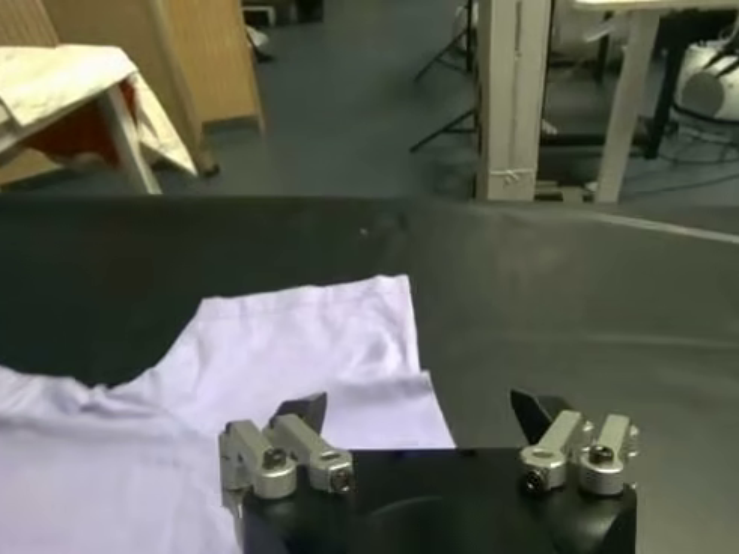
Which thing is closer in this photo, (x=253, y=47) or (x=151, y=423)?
(x=151, y=423)

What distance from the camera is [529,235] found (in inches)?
15.37

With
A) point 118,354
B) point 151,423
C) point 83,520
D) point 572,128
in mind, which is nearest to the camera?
point 83,520

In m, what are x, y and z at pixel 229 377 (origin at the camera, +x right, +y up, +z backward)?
(-0.086, -0.062, -0.310)

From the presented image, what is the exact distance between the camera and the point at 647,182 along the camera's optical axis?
188.3 cm

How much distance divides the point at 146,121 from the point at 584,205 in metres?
1.02

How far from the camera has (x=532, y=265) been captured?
363 millimetres

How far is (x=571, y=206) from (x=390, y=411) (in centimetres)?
25.2

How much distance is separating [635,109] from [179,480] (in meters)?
1.30

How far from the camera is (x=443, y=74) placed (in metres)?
3.13

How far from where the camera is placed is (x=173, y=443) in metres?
0.28

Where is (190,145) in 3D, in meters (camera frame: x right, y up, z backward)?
(-0.775, 0.571, -2.204)

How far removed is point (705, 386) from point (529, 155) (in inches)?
36.45

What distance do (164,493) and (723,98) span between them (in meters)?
2.64

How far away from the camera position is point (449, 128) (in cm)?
233.8

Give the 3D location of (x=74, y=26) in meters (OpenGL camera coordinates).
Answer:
(-1.155, 0.983, -2.015)

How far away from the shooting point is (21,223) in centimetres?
49.1

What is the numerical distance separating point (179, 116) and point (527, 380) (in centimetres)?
217.3

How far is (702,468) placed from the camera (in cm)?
23.4

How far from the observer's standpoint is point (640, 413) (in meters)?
0.26

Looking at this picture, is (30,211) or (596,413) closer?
(596,413)

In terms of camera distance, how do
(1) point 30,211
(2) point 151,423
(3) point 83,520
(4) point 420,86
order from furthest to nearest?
(4) point 420,86 → (1) point 30,211 → (2) point 151,423 → (3) point 83,520

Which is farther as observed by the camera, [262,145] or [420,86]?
[420,86]
